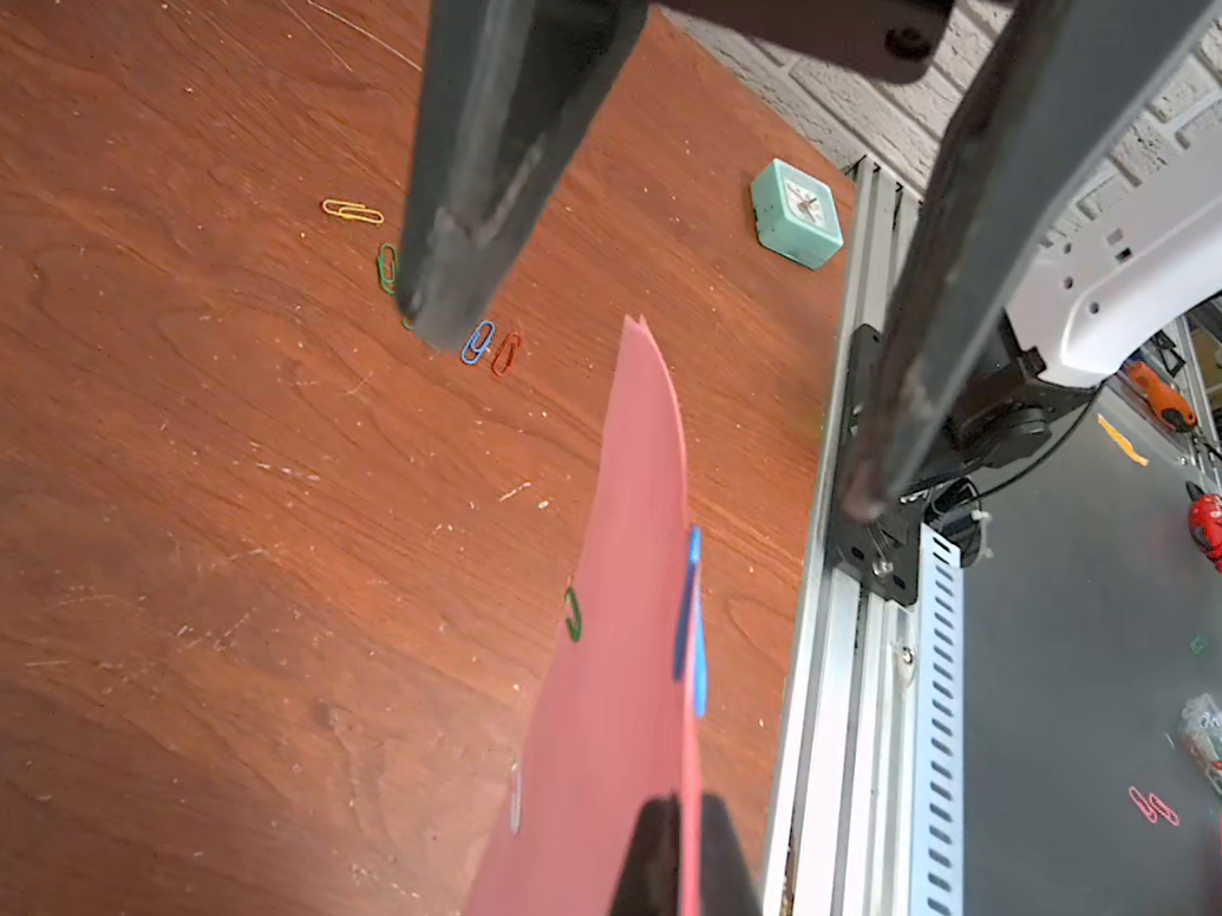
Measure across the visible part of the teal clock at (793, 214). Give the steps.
Physical span ≈ 7.5 cm
Edges: (750, 191), (843, 241)
Span in pixels = √((843 - 750)² + (241 - 191)²) = 106 px
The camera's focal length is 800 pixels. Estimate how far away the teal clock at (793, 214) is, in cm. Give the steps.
Distance = focal length × physical span / span in pixels = 800 × 7.5 / 106 = 56.6 cm
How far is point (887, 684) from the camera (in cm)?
44.9
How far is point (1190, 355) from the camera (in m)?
0.984
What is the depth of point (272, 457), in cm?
31.4
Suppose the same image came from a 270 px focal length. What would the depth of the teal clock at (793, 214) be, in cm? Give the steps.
Distance = focal length × physical span / span in pixels = 270 × 7.5 / 106 = 19.1 cm
